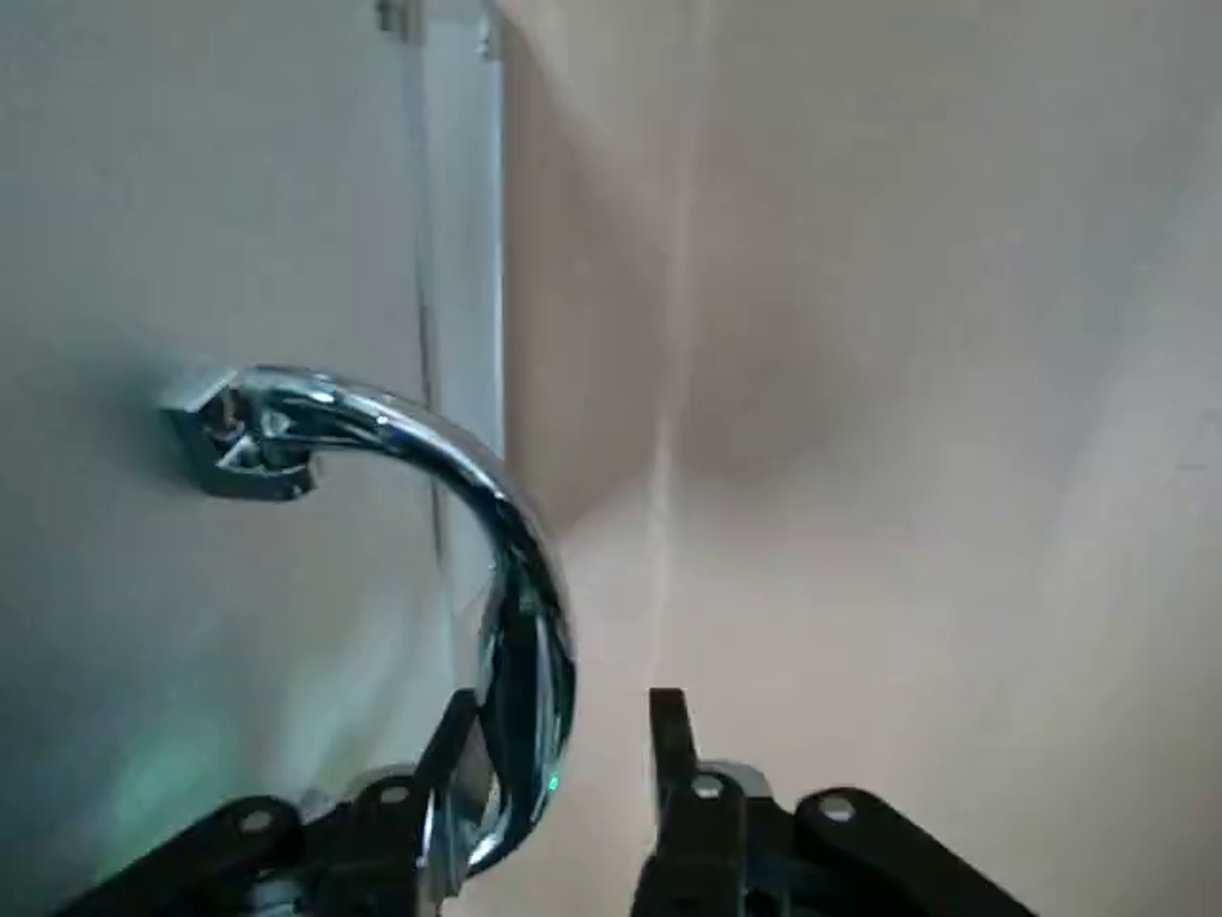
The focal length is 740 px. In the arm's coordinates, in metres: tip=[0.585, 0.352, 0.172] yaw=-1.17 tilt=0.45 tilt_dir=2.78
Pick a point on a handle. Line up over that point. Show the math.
Handle: pixel (252, 425)
Going straight down, the gripper lands at: (573, 720)
Gap right in the image ≈ -0.045 m
Gap up in the image ≈ 0.071 m
Image right, in the arm's axes = (cos(yaw), sin(yaw)) = (cos(-1.17), sin(-1.17)) = (0.390, -0.921)
Image up, in the arm's axes = (-sin(yaw), cos(yaw)) = (0.921, 0.390)
Move = gap right × image right + gap up × image up = -0.045 × (0.390, -0.921) + 0.071 × (0.921, 0.390) = (0.048, 0.069) m
New position = tip + move = (0.585, 0.352) + (0.048, 0.069) = (0.633, 0.421) m
Distance to move = √(0.048² + 0.069²) = 0.084 m
Lined up already (within 0.02 m)? 0.084 ≥ 0.02, so no
